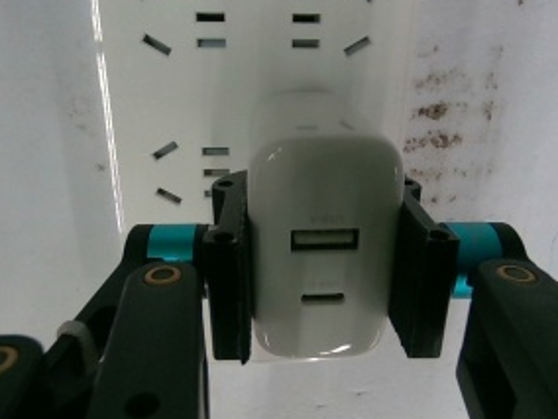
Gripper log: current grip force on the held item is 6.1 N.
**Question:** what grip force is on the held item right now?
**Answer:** 6.1 N

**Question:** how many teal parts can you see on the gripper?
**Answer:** two

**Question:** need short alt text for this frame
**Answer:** Gripper holding a white USB charger over a slotted white strip

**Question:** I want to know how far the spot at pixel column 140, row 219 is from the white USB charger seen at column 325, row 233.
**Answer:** approximately 2.5 inches

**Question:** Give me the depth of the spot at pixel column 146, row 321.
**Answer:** approximately 2.4 inches

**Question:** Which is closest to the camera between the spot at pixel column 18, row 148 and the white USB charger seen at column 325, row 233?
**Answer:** the white USB charger seen at column 325, row 233

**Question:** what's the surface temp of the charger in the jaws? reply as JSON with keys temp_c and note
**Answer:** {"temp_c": null, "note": "can't tell temperature from a photo"}

